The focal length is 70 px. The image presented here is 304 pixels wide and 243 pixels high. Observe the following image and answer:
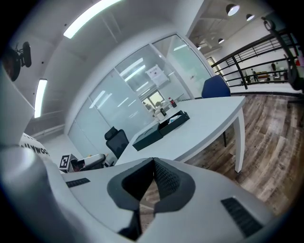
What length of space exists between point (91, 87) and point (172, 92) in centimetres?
221.8

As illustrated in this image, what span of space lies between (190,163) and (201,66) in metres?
2.360

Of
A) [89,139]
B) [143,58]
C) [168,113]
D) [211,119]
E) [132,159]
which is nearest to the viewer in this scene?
[211,119]

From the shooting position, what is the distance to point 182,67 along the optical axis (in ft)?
4.935

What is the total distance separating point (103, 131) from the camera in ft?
5.890

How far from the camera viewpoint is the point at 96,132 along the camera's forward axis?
180.3cm

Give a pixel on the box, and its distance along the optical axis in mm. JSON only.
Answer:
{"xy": [149, 137], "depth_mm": 471}

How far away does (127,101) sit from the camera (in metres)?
1.640

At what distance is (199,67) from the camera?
1.491 meters

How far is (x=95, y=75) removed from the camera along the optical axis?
1.445 meters

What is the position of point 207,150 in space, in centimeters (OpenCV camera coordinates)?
(74.2, 40.8, 83.9)

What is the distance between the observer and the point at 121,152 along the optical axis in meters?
1.312

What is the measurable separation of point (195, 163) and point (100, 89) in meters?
2.591

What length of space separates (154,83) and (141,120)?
37.26 inches

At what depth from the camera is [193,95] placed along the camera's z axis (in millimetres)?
1630

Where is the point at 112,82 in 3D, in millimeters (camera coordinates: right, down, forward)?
(-1087, -1004, 1531)

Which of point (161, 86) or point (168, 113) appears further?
point (161, 86)

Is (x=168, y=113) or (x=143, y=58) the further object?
(x=143, y=58)
